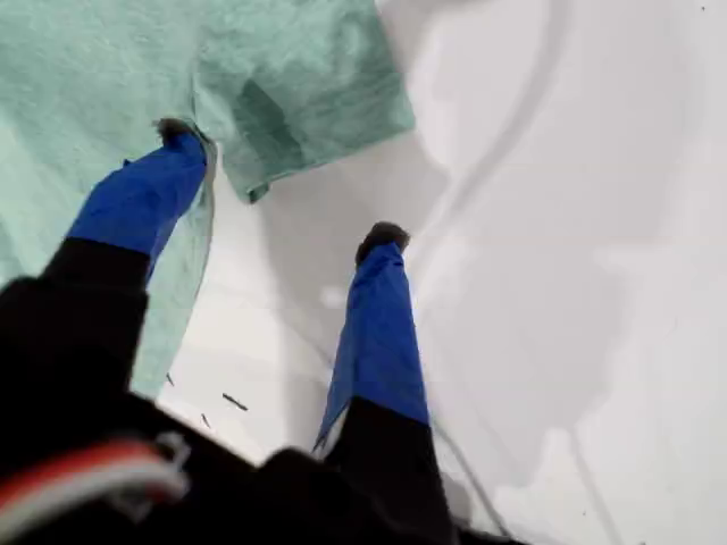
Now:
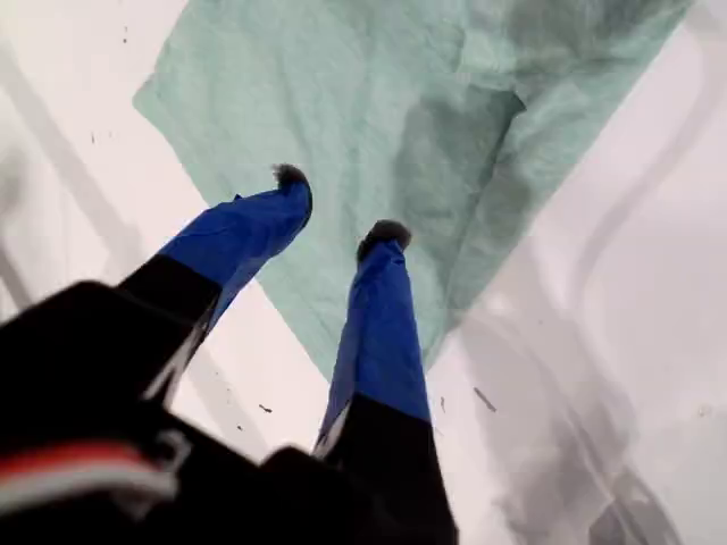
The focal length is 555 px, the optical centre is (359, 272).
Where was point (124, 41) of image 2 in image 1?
out of view
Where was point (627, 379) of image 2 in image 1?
[306, 314]
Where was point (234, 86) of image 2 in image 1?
out of view
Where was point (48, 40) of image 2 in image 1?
out of view
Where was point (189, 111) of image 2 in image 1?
out of view
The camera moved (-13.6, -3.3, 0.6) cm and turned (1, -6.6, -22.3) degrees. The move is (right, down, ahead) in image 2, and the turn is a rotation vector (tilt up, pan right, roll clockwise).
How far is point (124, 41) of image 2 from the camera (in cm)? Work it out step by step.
In image 1: out of view, so can't triangulate
Estimated depth ≈ 39.5 cm
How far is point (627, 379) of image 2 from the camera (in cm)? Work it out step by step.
In image 1: (306, 314)
Lens distortion: small
Corrected for the turn = (306, 314) rotated by (-1, 6.6, 22.3) degrees = (355, 312)
Disparity in x = 355 - 627 = -272 px
Pixels from centre = 355 - 359 = -4 px
Depth = (focal length · move right - pixels from centre · move ahead) / disparity = (555 · (-13.6) - (-4) · 0.6) / (-272) = (-7548 - (-2.4)) / (-272) = -7545.6 / (-272) = 27.7 cm
